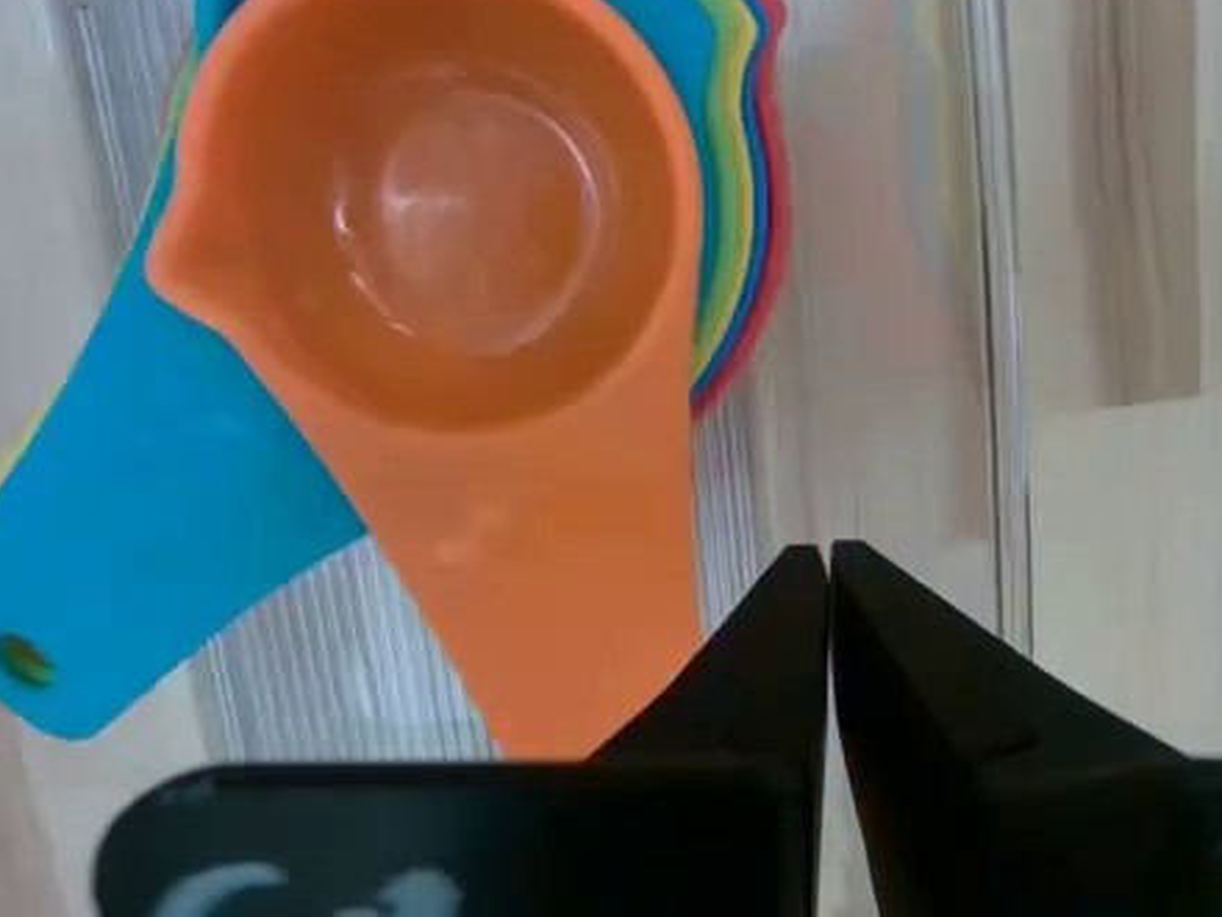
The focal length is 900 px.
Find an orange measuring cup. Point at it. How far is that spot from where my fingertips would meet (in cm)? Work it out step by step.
Where the fingertips would meet: pixel (824, 584), depth ~ 11.0 cm
Orange measuring cup: pixel (429, 245), depth ~ 10.9 cm
Ahead = object depth - fingertip depth = 10.9 - 11.0 = -0.1 cm
Right of the fingertips ~ -4.8 cm
Down from the fingertips ~ -4.1 cm
Total distance = sqrt(ahead**2 + right**2 + down**2) = sqrt((-0.1)**2 + (-4.8)**2 + (-4.1)**2) = 6.3 cm
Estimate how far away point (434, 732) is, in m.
0.193
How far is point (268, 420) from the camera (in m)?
0.105
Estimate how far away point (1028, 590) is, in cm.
19.9
